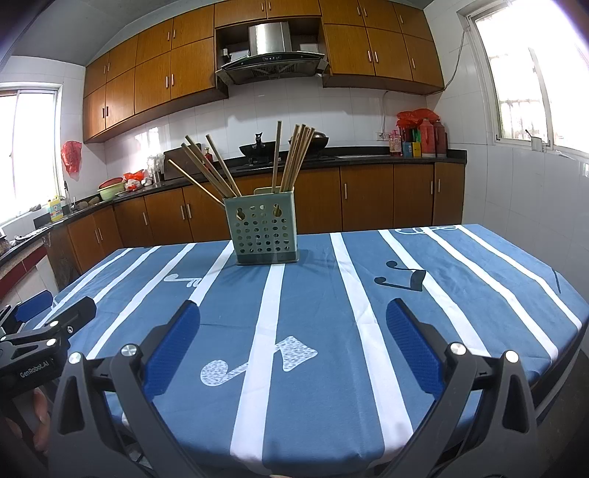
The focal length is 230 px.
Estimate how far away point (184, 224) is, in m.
1.559
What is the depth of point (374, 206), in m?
1.565
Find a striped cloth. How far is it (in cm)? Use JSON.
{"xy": [334, 405], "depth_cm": 16.4}
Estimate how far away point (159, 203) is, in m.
1.487
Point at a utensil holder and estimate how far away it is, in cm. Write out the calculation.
Position in the image: (260, 220)
Edges: (229, 229), (295, 223)
Size in the image = √((295 − 229)² + (229 − 223)²) = 66 px
True size ≈ 12.7 cm
Distance from the camera = focal length × true size ÷ size in the image = 230 × 12.7 ÷ 66 = 44.3 cm
